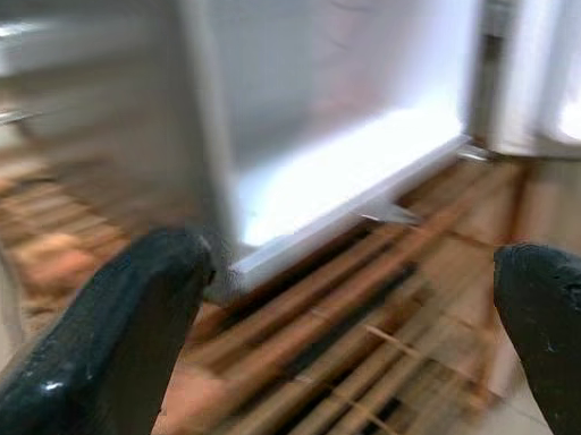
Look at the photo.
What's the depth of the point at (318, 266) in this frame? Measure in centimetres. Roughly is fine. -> 43 cm.
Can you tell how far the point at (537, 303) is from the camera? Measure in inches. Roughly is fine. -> 3 in.
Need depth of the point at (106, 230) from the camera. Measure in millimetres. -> 490 mm.
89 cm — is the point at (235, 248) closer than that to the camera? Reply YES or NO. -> YES.
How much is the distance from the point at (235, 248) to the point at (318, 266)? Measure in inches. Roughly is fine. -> 4 in.
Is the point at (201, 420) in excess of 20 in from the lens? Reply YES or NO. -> NO.
